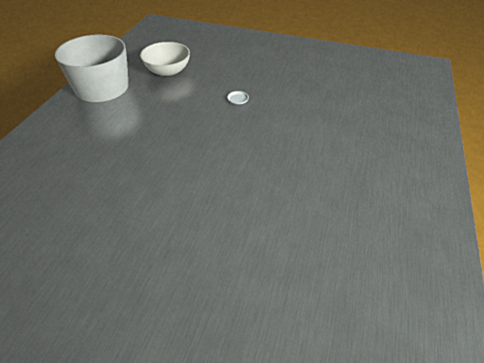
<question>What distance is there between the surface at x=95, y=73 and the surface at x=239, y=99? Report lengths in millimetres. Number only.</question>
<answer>340</answer>
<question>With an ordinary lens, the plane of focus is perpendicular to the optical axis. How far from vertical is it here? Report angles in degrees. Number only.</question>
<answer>46</answer>
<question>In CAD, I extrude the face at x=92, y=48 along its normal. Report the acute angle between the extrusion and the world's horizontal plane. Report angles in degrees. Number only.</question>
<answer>7</answer>
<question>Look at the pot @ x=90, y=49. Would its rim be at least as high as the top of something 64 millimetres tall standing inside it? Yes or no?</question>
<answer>yes</answer>
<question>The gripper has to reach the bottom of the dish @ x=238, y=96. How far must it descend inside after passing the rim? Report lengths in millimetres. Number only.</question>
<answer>6</answer>
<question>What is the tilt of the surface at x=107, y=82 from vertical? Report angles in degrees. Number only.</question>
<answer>8</answer>
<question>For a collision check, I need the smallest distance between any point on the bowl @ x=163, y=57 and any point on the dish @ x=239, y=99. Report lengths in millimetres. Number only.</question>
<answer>151</answer>
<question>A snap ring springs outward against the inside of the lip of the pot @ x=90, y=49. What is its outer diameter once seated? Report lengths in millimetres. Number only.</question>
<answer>153</answer>
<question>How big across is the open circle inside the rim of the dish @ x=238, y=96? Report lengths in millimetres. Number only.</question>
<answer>48</answer>
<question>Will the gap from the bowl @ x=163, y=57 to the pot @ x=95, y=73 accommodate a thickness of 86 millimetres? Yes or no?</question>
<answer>no</answer>
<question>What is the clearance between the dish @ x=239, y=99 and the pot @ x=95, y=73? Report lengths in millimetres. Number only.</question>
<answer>257</answer>
